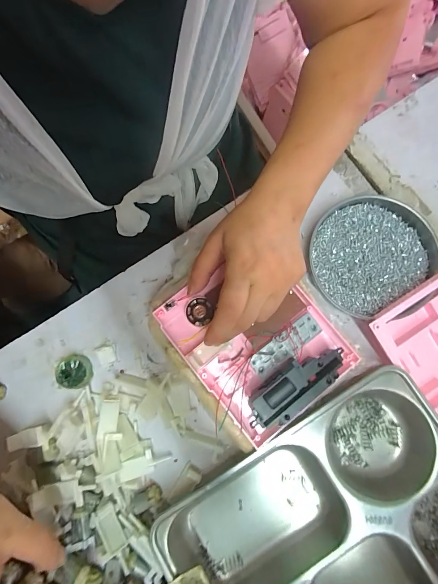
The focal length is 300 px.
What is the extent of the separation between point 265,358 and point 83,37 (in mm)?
271

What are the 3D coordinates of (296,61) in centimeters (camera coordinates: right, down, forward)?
(16.7, -49.9, 64.6)

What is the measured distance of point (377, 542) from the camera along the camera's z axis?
29.5 cm

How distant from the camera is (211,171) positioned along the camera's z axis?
409 millimetres

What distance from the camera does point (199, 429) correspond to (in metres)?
0.318

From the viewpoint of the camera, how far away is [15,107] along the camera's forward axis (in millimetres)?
180

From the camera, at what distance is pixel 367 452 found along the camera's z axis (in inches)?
12.05

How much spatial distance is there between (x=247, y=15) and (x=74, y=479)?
41.6 cm

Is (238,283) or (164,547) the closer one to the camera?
(238,283)

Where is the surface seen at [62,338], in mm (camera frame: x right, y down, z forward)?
(-174, 52, 332)

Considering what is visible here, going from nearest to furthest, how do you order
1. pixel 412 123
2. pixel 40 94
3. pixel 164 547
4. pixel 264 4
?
pixel 40 94, pixel 264 4, pixel 164 547, pixel 412 123

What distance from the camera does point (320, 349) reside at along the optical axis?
1.000ft

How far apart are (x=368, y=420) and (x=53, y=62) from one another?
0.393 meters

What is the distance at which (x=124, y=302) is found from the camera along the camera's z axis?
1.111 ft

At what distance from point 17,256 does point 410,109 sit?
2.887ft

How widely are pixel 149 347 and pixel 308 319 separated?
0.173 meters

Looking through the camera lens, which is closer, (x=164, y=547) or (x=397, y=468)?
(x=164, y=547)

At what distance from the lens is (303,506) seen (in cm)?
29.8

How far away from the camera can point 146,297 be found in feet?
1.115

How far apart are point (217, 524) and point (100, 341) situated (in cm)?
22.3

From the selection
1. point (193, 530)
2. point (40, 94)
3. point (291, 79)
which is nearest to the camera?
point (40, 94)

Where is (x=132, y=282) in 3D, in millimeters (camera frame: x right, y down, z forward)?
(-99, -11, 342)
